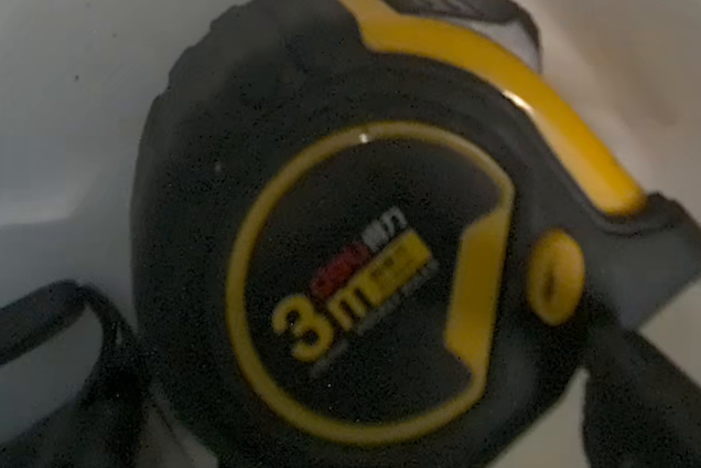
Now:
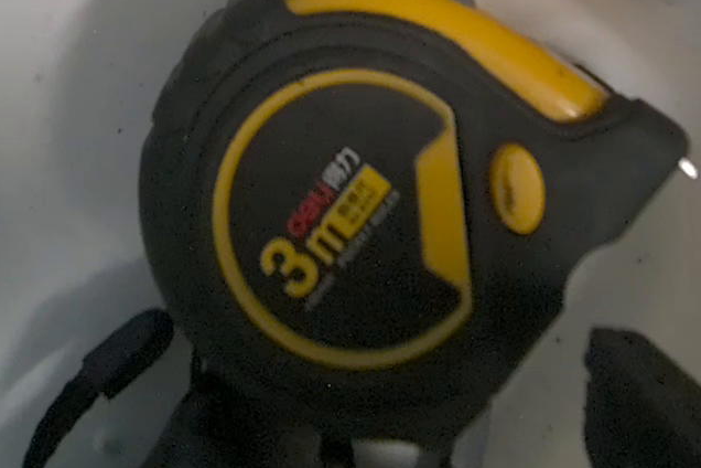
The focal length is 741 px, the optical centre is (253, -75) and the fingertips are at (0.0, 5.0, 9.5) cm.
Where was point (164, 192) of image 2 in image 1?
[179, 222]
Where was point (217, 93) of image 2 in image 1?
[267, 122]
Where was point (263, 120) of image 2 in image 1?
[312, 163]
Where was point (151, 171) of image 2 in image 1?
[165, 193]
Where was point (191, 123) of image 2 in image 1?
[228, 149]
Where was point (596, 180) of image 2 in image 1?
[628, 279]
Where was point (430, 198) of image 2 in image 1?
[467, 274]
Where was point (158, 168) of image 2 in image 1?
[176, 192]
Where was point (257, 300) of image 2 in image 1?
[258, 359]
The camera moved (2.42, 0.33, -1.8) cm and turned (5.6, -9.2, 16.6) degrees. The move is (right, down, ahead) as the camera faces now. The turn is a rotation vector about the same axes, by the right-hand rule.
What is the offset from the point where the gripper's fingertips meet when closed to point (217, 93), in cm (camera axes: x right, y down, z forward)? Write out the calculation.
Match in image 1: (267, 122)
Lens distortion: small
Without the rotation = (267, 122) rotated by (-5.6, 9.2, -16.6) degrees = (458, 176)
Parallax in x = 458 − 217 = 241 px
Pixels from centre = 458 − 253 = 205 px
Depth = (focal length × move right − pixels from centre × move ahead) ÷ parallax = (741 × 2.42 − 205 × (-1.8)) ÷ 241 = (1793.22 − (-369)) ÷ 241 = 2162.22 ÷ 241 = 9.0 cm
Right of the camera = (x − centre x) × depth ÷ focal length = (217 − 253) × 9.0 ÷ 741 = -0.4 cm
Down from the camera = (y − centre y) × depth ÷ focal length = (93 − (-75)) × 9.0 ÷ 741 = 2.0 cm
Offset = (right, down, depth) − fingertips = (-0.4, 2.0, 9.0) − (0.0, 5.0, 9.5) = (-0.4, -3.0, -0.5) cm
If I closed now, would that point be between the fingertips? no
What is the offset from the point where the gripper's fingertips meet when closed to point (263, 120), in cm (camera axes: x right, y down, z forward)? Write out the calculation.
Match in image 1: (312, 163)
Lens distortion: small
Without the rotation = (312, 163) rotated by (-5.6, 9.2, -16.6) degrees = (519, 208)
Parallax in x = 519 − 263 = 256 px
Pixels from centre = 519 − 253 = 266 px
Depth = (focal length × move right − pixels from centre × move ahead) ÷ parallax = (741 × 2.42 − 266 × (-1.8)) ÷ 256 = (1793.22 − (-478.8)) ÷ 256 = 2272.02 ÷ 256 = 8.9 cm
Right of the camera = (x − centre x) × depth ÷ focal length = (263 − 253) × 8.9 ÷ 741 = 0.1 cm
Down from the camera = (y − centre y) × depth ÷ focal length = (120 − (-75)) × 8.9 ÷ 741 = 2.3 cm
Offset = (right, down, depth) − fingertips = (0.1, 2.3, 8.9) − (0.0, 5.0, 9.5) = (0.1, -2.7, -0.6) cm
If I closed now, would that point be between the fingertips? no
